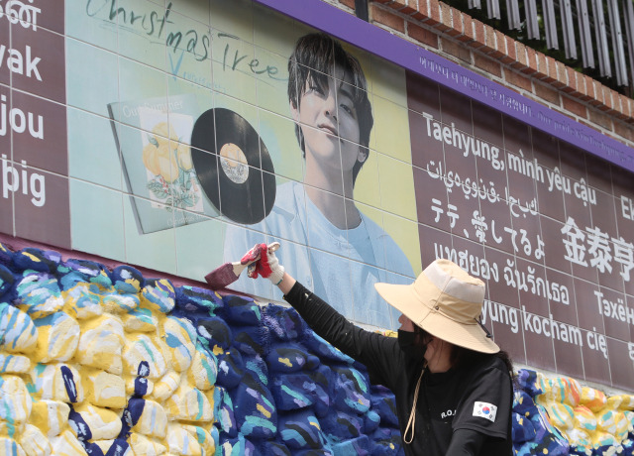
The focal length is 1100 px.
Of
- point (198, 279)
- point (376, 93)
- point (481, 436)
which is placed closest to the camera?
point (481, 436)

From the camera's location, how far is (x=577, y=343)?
20.8ft

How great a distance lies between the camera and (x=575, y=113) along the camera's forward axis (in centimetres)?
692

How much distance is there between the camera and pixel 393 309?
5297 millimetres

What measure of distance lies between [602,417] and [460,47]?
223cm

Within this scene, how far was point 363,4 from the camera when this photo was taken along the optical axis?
5.70 metres

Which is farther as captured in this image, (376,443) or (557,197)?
(557,197)

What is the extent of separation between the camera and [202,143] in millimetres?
4625

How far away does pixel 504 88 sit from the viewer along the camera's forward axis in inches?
247

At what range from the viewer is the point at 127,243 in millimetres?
4180

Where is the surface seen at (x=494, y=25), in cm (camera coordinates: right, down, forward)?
(112, -127, 693)

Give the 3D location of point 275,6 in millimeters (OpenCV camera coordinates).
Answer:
(-184, -993, 4957)

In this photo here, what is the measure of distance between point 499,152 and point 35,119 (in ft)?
10.1

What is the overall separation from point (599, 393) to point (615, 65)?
2443 mm

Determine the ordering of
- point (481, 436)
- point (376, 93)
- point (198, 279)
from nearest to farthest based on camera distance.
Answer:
point (481, 436), point (198, 279), point (376, 93)

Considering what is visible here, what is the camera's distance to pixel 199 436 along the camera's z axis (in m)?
4.12

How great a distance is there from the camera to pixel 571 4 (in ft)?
25.4

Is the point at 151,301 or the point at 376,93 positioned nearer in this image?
the point at 151,301

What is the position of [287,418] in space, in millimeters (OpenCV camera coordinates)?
(-120, 785, 4551)

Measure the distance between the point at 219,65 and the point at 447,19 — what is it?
1737mm

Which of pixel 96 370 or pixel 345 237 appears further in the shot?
pixel 345 237

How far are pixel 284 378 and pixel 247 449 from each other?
401 mm

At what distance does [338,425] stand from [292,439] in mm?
311
